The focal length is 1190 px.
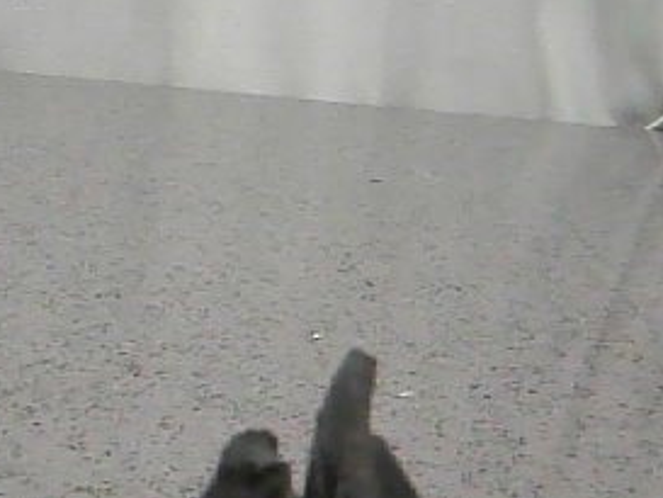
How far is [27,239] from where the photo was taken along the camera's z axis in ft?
1.588

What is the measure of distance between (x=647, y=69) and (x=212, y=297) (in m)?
0.454

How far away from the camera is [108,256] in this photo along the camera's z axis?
18.72 inches

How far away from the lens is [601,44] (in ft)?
2.591

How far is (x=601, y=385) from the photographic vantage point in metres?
0.408

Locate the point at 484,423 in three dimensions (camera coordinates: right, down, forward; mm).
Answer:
(47, 54, 370)

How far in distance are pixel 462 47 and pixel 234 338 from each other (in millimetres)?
427

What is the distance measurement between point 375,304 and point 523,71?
15.07 inches

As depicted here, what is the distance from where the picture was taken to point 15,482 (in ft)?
1.020

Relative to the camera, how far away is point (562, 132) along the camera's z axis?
776 millimetres

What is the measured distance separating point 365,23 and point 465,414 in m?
0.449

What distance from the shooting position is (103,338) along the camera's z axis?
0.400 m

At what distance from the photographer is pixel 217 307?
1.438 feet

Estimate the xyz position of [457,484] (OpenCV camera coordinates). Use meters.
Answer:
(0.035, 0.066, 0.332)

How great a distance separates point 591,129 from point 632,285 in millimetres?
303

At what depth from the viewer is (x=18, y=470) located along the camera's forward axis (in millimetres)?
316

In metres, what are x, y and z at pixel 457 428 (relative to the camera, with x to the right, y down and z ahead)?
(0.039, 0.055, 0.366)
